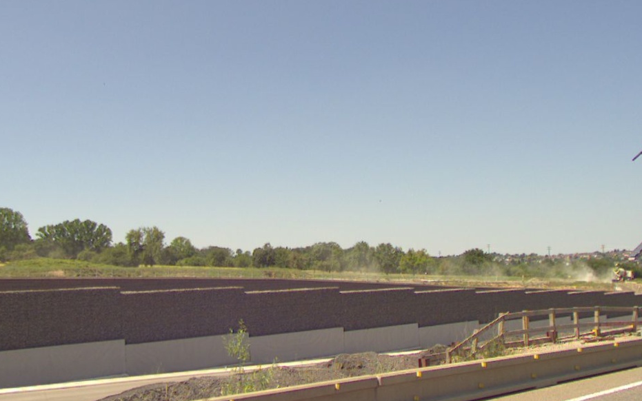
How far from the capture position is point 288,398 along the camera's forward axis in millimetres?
18809

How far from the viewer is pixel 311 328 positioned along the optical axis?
51.4 m

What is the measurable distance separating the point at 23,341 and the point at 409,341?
34.6 metres

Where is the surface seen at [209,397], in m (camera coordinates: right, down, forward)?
(-2.99, 5.07, 17.75)

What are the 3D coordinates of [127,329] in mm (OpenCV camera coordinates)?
(-11805, 7543, 40015)

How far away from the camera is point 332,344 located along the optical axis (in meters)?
52.8

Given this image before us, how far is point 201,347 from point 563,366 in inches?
1376

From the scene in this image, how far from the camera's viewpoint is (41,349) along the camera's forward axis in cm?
3549

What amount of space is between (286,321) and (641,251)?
108 ft

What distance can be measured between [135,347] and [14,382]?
7754 mm

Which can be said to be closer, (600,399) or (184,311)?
(600,399)

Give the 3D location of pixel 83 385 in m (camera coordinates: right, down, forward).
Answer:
(-11.47, 8.61, 31.31)

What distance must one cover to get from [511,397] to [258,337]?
39.1 m

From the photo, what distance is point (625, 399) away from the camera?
362 inches

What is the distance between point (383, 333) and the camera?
5747 centimetres

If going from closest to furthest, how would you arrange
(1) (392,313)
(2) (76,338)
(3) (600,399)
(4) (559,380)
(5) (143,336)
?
1. (3) (600,399)
2. (4) (559,380)
3. (2) (76,338)
4. (5) (143,336)
5. (1) (392,313)

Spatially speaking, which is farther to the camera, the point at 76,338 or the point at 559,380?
the point at 76,338

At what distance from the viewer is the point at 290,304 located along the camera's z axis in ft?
165

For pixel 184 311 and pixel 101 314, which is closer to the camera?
pixel 101 314

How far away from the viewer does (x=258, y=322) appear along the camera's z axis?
47838mm

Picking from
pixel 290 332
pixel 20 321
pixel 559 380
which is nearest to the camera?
pixel 559 380

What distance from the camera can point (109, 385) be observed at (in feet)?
104

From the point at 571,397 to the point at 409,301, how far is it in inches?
2057
